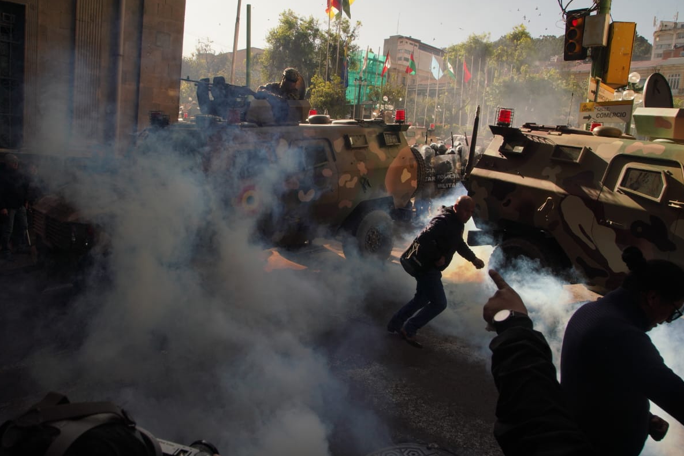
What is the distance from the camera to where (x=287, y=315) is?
18.8ft

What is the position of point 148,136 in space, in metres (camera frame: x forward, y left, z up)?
(6.48, 2.53, 1.20)

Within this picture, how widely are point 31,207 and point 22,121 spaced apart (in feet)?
14.5

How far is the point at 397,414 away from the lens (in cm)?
391

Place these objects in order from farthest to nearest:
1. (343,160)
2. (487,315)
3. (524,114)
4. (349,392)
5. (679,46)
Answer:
(679,46) → (524,114) → (343,160) → (349,392) → (487,315)

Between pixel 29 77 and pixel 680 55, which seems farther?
pixel 680 55

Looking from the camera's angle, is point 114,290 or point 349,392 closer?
point 349,392

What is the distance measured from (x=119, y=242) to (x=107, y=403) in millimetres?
4391

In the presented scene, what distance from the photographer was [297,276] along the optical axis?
282 inches

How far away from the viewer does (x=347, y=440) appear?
139 inches

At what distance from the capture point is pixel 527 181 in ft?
19.6

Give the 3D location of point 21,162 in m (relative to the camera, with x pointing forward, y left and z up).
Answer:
(8.32, 5.40, 1.10)

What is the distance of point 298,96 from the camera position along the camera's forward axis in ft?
26.1

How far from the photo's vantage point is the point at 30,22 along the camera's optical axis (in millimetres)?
9400

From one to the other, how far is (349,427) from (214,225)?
326 centimetres

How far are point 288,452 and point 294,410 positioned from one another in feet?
1.64

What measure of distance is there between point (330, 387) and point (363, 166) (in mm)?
4330

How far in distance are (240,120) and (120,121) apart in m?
5.62

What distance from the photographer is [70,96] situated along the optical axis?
1012 cm

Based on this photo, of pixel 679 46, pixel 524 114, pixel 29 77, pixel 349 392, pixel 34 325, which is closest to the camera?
pixel 349 392

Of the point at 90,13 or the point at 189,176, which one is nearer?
the point at 189,176

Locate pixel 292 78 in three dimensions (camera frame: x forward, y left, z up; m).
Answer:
(7.85, 0.79, 2.37)

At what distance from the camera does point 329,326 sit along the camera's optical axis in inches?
219
